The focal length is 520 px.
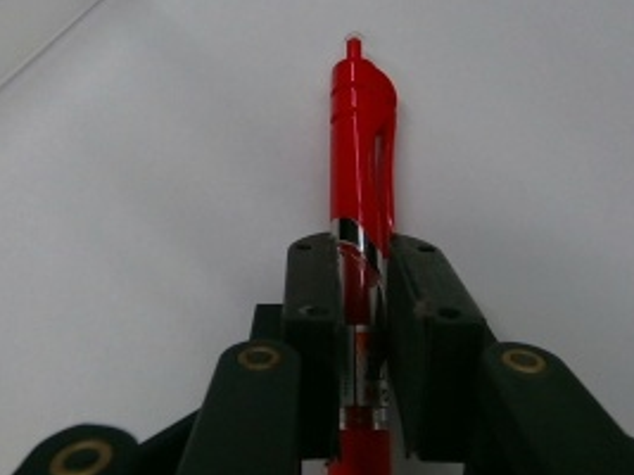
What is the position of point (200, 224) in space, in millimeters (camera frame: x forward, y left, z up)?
(120, 27, 3)

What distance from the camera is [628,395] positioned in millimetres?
108

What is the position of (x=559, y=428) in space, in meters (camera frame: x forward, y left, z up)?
(0.054, -0.025, -0.020)

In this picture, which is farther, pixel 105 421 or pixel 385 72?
pixel 385 72

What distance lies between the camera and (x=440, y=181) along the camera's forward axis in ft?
0.412

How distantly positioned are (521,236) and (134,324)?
90 mm

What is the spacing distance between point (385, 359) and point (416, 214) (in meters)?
0.047

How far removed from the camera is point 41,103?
5.17 inches

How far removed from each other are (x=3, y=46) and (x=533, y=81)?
14.3cm

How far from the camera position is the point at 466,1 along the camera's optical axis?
0.148 metres

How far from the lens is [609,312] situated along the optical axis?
0.376 feet

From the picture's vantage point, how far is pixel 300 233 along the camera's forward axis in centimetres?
11.9

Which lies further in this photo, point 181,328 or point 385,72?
point 385,72

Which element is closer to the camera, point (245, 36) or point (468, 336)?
point (468, 336)

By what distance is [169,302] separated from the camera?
112 mm

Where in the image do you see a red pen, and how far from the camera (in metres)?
(364, 146), 0.104 metres

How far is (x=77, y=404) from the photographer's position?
0.341ft

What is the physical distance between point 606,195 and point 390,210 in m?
0.062
